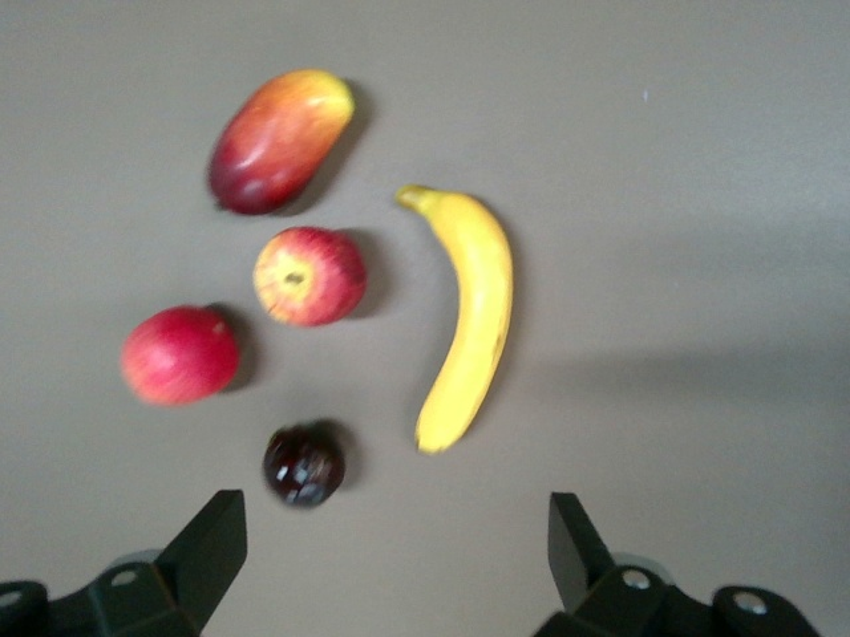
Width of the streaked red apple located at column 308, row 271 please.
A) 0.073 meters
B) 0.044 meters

A

